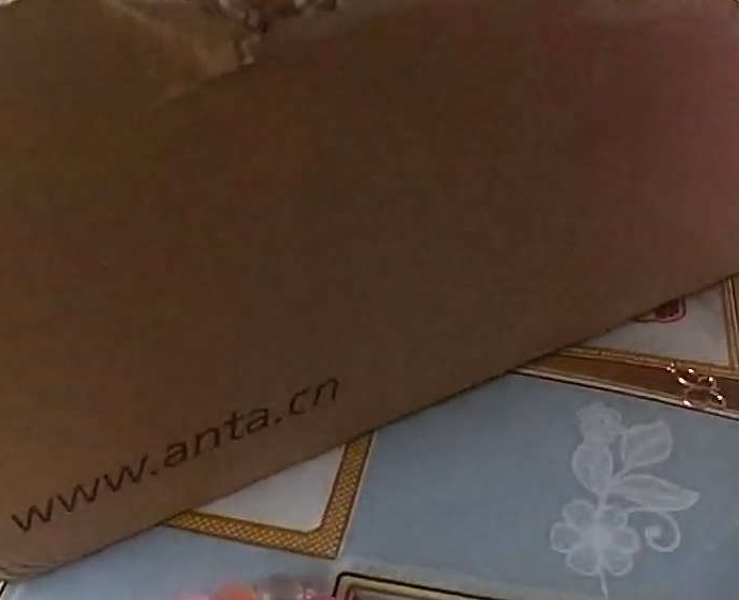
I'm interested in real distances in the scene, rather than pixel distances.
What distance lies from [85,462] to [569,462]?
4.47 inches

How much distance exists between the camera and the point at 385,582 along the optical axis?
0.126 m

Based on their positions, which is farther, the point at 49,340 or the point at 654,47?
the point at 654,47

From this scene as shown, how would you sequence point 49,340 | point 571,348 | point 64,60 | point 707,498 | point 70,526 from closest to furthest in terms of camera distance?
1. point 64,60
2. point 49,340
3. point 70,526
4. point 707,498
5. point 571,348

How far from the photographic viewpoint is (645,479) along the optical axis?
0.501 feet

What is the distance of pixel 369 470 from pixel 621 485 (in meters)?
0.064

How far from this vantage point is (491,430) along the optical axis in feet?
0.537

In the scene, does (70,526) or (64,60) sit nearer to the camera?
(64,60)

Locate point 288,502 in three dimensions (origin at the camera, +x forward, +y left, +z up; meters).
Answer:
(0.143, 0.018, -0.046)

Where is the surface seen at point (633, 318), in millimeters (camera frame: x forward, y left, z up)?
(209, -88, -2)

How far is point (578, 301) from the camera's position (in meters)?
0.177

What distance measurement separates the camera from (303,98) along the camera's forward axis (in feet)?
0.326

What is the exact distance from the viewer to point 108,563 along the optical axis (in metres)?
0.127

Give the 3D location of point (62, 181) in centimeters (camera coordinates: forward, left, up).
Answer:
(8.5, 4.2, 1.9)

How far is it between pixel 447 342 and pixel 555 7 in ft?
0.264

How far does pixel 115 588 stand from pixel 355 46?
116 mm

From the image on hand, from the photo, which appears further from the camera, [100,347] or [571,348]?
[571,348]

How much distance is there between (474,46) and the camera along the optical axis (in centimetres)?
11.0

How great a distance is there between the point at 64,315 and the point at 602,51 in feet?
0.381

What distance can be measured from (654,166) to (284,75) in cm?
10.9

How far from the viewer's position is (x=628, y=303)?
0.195 metres

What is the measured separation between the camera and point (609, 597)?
0.410 feet

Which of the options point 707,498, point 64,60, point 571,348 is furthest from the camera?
point 571,348
